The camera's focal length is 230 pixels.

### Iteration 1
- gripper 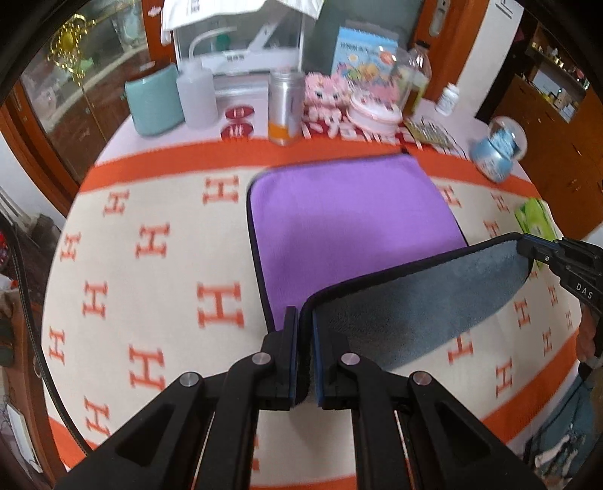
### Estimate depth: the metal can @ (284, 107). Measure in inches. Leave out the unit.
10.7


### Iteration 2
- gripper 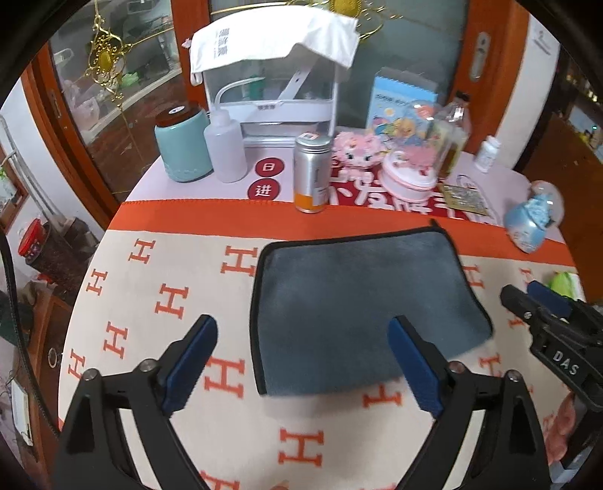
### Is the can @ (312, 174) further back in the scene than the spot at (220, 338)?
Yep.

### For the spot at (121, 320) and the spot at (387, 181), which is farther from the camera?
spot at (387, 181)

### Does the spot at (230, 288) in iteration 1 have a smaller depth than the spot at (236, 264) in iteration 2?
Yep.

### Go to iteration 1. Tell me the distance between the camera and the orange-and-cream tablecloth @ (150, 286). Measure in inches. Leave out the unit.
8.5

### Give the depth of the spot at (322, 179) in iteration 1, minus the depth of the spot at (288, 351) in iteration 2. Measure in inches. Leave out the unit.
2.8

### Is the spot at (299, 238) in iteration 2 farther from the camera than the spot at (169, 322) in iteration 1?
Yep.

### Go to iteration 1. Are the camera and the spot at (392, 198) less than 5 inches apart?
Nope.

